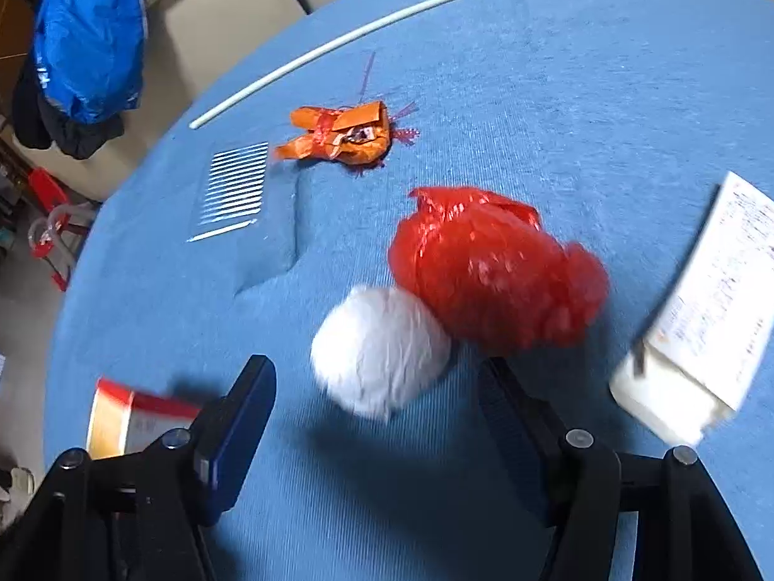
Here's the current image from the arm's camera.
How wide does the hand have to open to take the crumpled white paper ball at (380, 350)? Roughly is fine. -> About 44 mm.
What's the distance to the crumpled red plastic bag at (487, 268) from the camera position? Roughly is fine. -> About 117 mm.
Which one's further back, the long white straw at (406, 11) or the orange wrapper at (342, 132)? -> The long white straw.
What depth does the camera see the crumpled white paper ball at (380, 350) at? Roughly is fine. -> About 116 mm.
